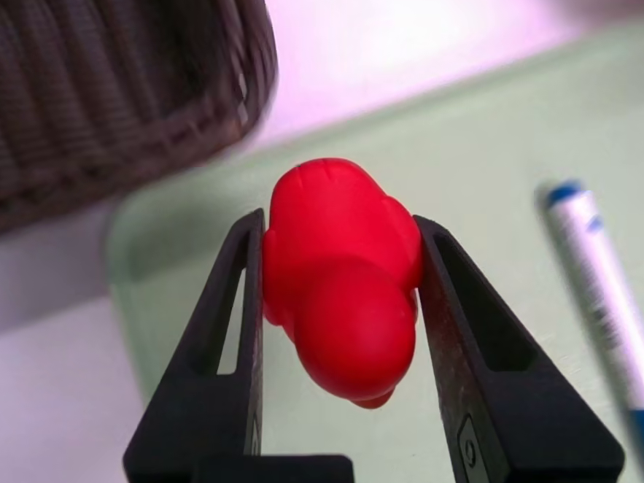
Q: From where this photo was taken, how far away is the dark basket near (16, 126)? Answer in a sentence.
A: The dark basket near (16, 126) sits 9.4 inches from the camera.
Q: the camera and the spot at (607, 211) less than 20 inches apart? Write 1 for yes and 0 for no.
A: 1
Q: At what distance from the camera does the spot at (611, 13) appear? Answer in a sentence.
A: Along the camera's viewing axis, the spot at (611, 13) is 10.8 inches out.
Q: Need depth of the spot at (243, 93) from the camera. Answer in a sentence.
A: The camera is separated from the spot at (243, 93) by 6.1 inches.
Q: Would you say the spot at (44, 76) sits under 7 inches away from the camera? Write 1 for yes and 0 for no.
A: 0
